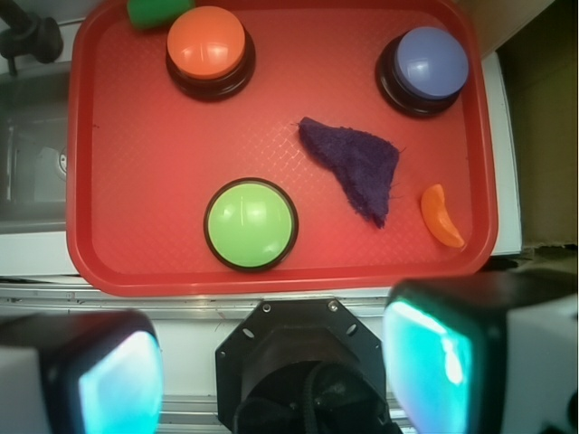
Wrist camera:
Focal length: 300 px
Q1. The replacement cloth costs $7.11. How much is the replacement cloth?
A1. $7.11

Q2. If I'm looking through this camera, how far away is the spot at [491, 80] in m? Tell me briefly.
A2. The z-distance from the camera to the spot at [491, 80] is 0.300 metres.

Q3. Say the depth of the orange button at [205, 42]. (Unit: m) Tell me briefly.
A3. The range from the camera to the orange button at [205, 42] is 0.255 metres.

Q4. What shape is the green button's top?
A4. Round, like a circle

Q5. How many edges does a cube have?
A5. A cube has twelve edges.

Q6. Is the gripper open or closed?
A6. The gripper is open.

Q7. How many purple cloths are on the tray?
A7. There is one purple cloth on the tray.

